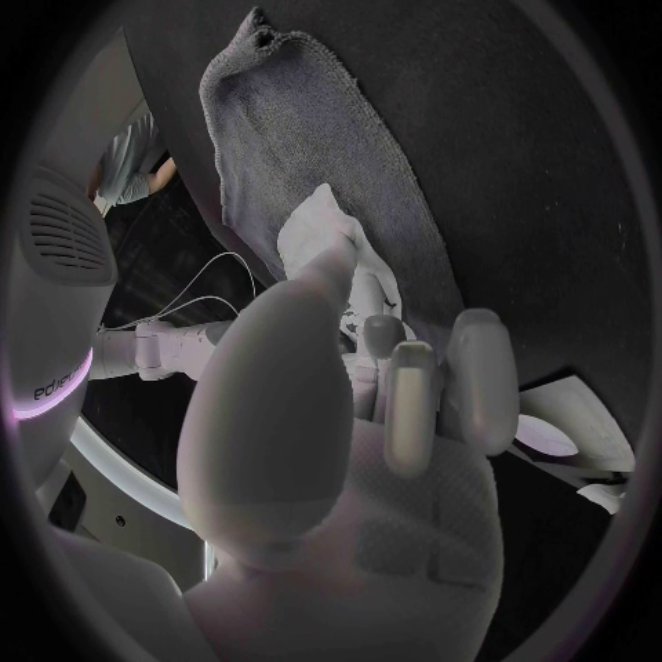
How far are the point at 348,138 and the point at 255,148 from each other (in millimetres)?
76

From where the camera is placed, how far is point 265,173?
118mm

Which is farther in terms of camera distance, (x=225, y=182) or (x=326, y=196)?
(x=225, y=182)

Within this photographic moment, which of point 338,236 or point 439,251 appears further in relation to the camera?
point 338,236

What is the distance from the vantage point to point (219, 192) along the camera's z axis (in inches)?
8.10

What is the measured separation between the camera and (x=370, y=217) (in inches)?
3.87

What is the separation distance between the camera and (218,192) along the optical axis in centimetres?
20.7

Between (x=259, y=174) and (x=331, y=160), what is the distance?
0.075 m

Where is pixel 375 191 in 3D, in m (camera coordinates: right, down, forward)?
(0.022, -0.057, 0.083)

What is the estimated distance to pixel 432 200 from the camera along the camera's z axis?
0.069 m

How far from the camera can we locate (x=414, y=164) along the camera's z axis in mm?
62

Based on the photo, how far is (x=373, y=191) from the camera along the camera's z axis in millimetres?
84

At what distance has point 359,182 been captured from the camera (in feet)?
0.277

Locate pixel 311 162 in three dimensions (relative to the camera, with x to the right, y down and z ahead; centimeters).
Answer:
(-1.2, -7.9, 9.0)

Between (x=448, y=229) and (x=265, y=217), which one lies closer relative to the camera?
(x=448, y=229)

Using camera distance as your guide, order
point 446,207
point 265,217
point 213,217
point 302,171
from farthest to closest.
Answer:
point 213,217
point 265,217
point 302,171
point 446,207

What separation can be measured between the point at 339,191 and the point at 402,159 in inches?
1.68

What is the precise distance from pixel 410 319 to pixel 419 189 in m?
0.096

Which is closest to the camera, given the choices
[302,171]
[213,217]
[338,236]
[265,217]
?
[302,171]

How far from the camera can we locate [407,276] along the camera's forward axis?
0.115 metres

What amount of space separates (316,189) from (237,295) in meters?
1.153

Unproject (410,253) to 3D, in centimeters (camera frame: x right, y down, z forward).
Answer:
(4.5, -3.7, 9.9)

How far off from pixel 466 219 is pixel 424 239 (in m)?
0.025
